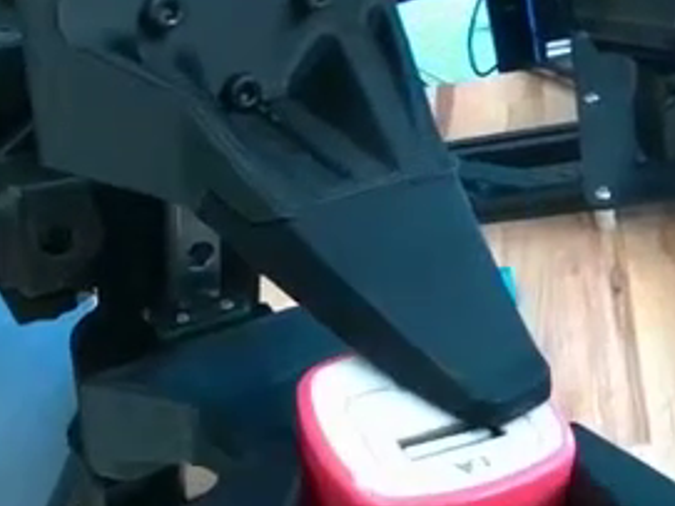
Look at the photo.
Q1. Depth to pixel [26, 502], please. Tell me briefly.
A1. 168.4 cm from the camera.

Q2. Depth to pixel [46, 277], please. Tell me briefly.
A2. 14.7 cm from the camera.

Q3. Depth to pixel [591, 200], please. Tell me briefly.
A3. 49.0 cm from the camera.

Q4. Depth to pixel [352, 474], please. Tell me briefly.
A4. 8.7 cm from the camera.

Q5. Depth to pixel [193, 23], please. Tell me briefly.
A5. 11.3 cm from the camera.

Q6. Depth to pixel [539, 11], please. Tell me briefly.
A6. 80.0 cm from the camera.

Q7. Give me the range from the camera to pixel [90, 449]. Tell me briefly.
A7. 16.0 cm.

Q8. Distance from pixel [352, 474] to pixel [193, 23]? Tell me briefly.
A8. It's about 6.5 cm.

